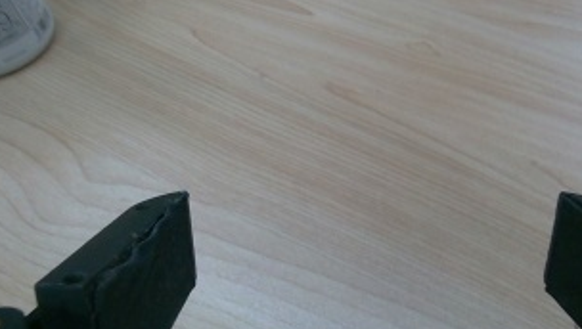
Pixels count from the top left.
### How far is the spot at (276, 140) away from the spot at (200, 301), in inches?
3

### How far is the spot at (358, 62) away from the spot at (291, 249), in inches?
5

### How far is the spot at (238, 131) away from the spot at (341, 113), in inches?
2

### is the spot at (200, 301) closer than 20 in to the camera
Yes

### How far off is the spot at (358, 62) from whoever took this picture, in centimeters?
25

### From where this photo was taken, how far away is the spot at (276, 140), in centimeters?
21

